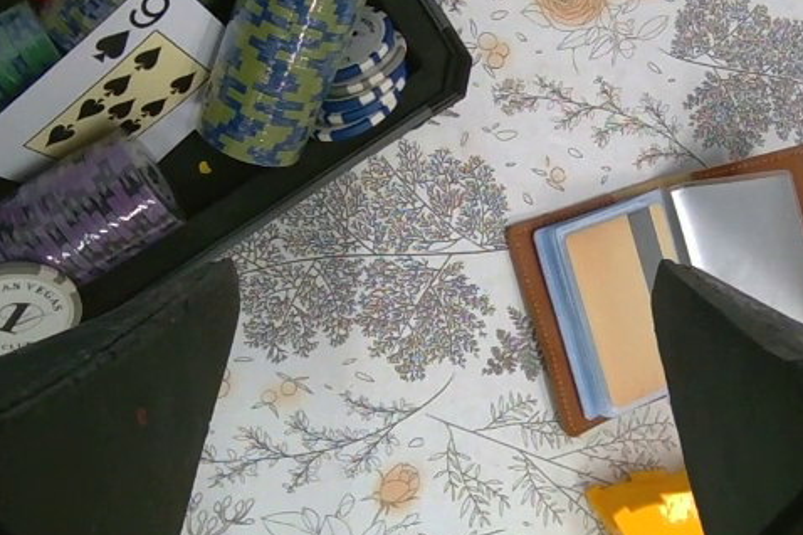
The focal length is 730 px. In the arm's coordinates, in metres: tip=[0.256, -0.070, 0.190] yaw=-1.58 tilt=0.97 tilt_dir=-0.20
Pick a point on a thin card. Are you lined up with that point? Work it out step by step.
Thin card: at (49, 123)
Where the gripper would land, going straight down: (347, 260)
Error right in the image ≈ -0.104 m
Error up in the image ≈ 0.046 m
Image right, in the arm's axes = (cos(yaw), sin(yaw)) = (cos(-1.58), sin(-1.58)) = (-0.009, -1.000)
Image up, in the arm's axes = (-sin(yaw), cos(yaw)) = (1.000, -0.009)
Move = error right · image right + error up · image up = -0.104 · (-0.009, -1.000) + 0.046 · (1.000, -0.009) = (0.047, 0.104) m
Goal = tip + move = (0.256, -0.070) + (0.047, 0.104) = (0.303, 0.034) m
Length of the move = √(0.047² + 0.104²) = 0.114 m
Lined up (within 0.02 m)? 0.114 ≥ 0.02, so no
